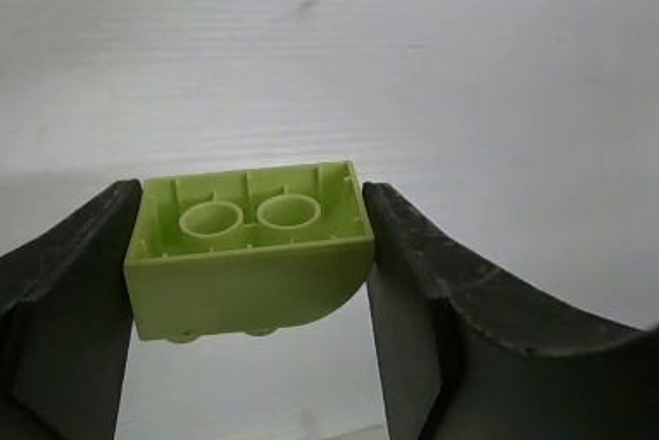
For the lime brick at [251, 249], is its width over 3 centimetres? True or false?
true
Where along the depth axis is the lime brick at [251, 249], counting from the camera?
approx. 12.7 centimetres
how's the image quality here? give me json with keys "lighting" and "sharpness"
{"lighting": "dim and greyish", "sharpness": "a bit soft"}
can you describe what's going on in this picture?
two dark gripper fingers are holding a lime green toy brick between them. the brick's hollow underside faces the camera, showing two round tubes inside, and one of its lower corners is curved. behind it is a pale, whitish surface with faint grain-like lines.
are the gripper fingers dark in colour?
yes, they're dark, close to black.
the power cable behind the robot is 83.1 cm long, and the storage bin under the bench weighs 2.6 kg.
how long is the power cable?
the power cable is 83.1 cm long.
